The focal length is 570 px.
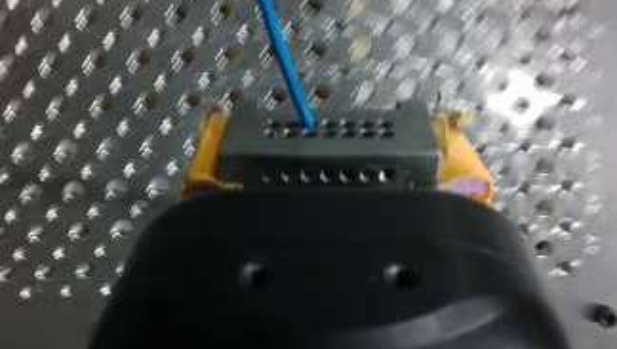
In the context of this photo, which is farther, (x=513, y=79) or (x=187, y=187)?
(x=513, y=79)

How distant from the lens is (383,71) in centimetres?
25.6

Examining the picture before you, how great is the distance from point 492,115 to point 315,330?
21.5 cm

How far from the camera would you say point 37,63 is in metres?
0.258

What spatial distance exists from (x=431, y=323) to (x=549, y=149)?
8.64 inches

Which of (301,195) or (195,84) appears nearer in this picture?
(301,195)

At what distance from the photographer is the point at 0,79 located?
25.9cm

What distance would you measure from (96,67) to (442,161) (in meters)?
0.193

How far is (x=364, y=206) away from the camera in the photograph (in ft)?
0.279

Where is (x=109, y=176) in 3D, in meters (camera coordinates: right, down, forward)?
(-0.093, 0.001, 0.269)

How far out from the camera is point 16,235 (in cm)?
27.7

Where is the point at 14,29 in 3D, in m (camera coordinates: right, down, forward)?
(-0.131, -0.064, 0.254)

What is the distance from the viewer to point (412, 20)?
0.250 m

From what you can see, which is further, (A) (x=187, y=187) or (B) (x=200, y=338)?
(A) (x=187, y=187)

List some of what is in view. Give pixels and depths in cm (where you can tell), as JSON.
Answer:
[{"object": "blue cable", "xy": [277, 31]}, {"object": "black connector", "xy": [328, 157], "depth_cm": 11.1}]

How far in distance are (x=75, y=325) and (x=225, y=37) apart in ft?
0.527

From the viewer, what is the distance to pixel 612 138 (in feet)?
0.854

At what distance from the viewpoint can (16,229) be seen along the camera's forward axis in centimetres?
27.6
